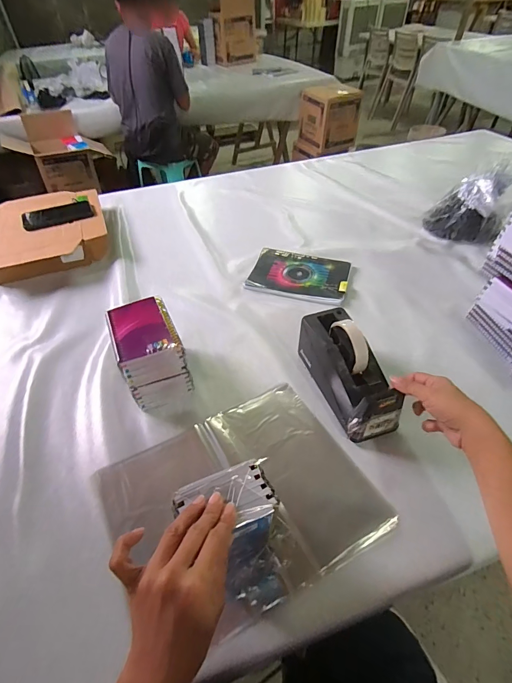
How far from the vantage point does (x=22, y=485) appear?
458 mm

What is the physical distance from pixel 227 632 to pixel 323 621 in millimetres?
105

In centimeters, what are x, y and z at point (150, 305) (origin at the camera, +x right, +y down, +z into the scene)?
(-17.6, -5.8, 56.3)

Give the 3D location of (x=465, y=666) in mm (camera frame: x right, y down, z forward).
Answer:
(568, 888, 892)

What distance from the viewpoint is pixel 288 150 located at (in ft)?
8.18

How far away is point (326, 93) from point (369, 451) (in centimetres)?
254.3

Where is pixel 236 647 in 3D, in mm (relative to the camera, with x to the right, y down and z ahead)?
(-21, 321, 333)

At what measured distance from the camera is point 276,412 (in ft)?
1.79

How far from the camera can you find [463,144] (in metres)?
1.33

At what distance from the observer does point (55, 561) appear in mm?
392

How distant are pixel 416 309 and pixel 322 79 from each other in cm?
223.3

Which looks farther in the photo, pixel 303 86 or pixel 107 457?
pixel 303 86

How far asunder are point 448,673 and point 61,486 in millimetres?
1147

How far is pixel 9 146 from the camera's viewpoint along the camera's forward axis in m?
1.78

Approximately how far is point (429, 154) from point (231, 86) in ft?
5.20

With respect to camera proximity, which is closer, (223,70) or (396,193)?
(396,193)

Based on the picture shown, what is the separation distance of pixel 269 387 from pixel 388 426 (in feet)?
0.64

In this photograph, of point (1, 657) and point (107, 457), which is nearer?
point (1, 657)

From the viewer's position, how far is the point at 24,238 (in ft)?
2.66

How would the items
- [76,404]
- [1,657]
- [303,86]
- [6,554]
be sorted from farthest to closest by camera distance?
1. [303,86]
2. [76,404]
3. [6,554]
4. [1,657]

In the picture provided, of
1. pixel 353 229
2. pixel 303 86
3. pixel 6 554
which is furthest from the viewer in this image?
pixel 303 86

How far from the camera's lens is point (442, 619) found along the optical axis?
960 mm

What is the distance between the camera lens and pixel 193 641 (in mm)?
235
